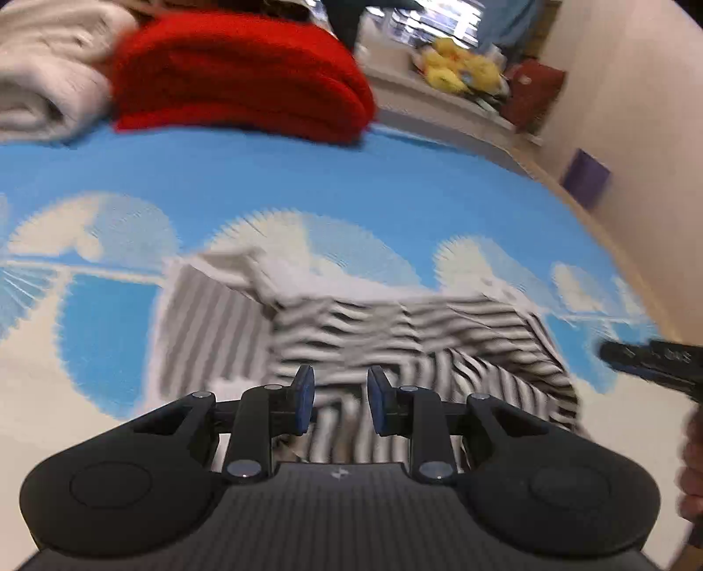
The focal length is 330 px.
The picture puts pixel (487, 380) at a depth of 10.4 inches.
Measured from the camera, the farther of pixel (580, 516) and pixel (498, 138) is pixel (498, 138).
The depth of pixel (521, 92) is 44.8 inches.
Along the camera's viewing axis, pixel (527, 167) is 50.9 inches out.
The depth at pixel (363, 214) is 20.5 inches.
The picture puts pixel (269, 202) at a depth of 18.4 inches.
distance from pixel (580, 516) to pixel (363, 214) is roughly 20.2 inches
